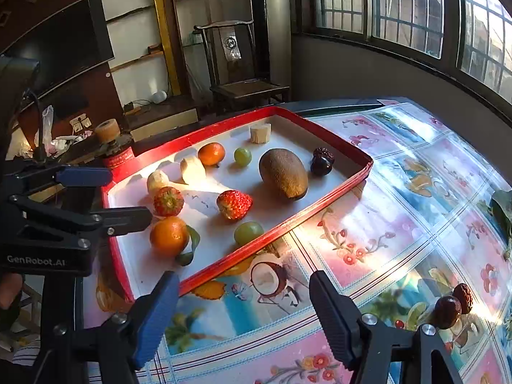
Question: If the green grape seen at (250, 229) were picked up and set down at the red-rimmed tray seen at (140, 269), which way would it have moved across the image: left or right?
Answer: left

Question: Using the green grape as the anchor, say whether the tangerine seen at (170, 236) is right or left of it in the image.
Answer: left

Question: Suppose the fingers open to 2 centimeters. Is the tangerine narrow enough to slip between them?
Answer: no

